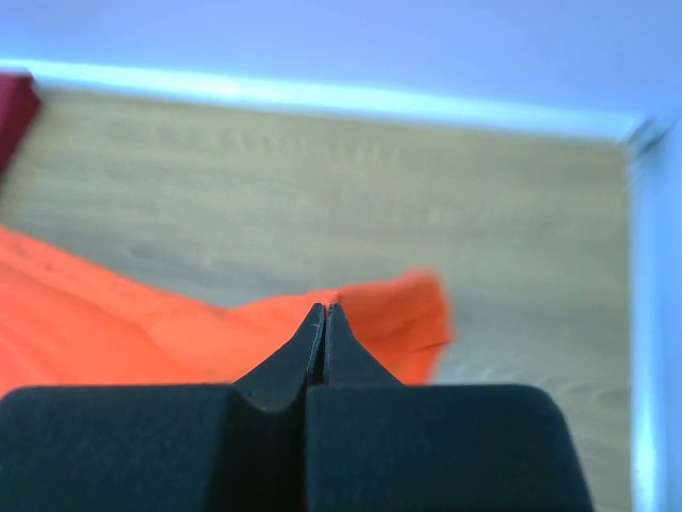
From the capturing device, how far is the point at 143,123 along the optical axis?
597 mm

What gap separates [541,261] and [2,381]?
56.3 cm

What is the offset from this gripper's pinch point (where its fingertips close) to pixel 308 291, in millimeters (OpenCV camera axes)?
(-33, 17, 314)

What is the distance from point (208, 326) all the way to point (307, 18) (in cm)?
35.3

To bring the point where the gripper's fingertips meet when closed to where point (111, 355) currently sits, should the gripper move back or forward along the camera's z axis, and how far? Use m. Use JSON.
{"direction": "forward", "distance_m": 0.243}

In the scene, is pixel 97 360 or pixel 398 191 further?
pixel 398 191

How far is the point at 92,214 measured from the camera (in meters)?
0.540

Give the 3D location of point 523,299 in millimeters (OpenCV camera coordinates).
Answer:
(187, 42, 433)

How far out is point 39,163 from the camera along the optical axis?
0.586 metres

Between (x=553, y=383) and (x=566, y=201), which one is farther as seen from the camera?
(x=566, y=201)

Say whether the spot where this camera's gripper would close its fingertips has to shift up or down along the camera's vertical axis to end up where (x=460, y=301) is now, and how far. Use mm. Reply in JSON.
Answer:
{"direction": "down", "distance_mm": 26}

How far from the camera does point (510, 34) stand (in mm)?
427

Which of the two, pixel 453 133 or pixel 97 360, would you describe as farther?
pixel 453 133

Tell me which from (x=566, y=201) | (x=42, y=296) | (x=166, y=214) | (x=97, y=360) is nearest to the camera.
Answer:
(x=97, y=360)

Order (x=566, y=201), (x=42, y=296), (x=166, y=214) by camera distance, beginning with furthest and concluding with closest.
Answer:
(x=166, y=214), (x=566, y=201), (x=42, y=296)

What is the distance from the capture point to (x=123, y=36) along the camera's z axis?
1.838 ft

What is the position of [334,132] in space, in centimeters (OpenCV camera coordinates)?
(-1.3, -16.5, 55.1)

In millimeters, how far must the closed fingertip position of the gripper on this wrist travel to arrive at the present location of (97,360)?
342

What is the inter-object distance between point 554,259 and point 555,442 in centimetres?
46.6

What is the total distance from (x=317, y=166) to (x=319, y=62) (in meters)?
0.129

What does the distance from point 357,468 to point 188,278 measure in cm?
49.1

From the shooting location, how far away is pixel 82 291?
431mm

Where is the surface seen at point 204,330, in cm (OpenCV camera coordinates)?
(-12.7, 6.5, 38.0)

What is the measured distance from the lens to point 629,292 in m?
0.424

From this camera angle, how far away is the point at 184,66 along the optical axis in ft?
1.914

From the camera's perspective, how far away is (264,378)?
8.3cm

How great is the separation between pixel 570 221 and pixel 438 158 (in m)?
0.167
